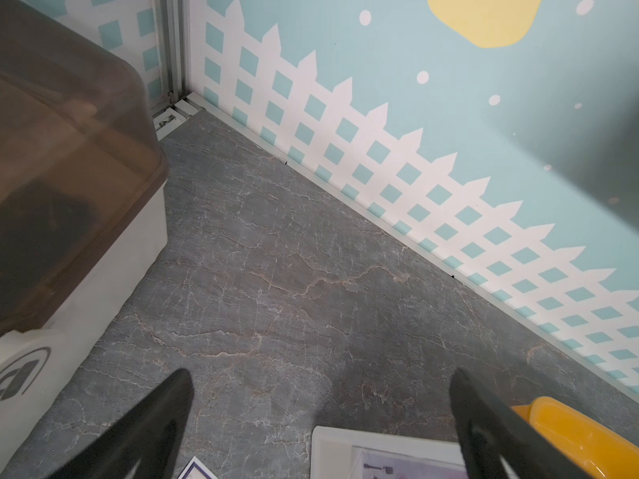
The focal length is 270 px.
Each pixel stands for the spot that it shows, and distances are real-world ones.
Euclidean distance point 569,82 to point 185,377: 42.6cm
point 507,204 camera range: 41.0cm
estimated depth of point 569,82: 28.9cm
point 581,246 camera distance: 41.1cm
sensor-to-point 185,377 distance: 9.3cm
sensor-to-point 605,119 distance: 29.9cm
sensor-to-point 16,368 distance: 13.7cm
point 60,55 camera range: 14.1cm
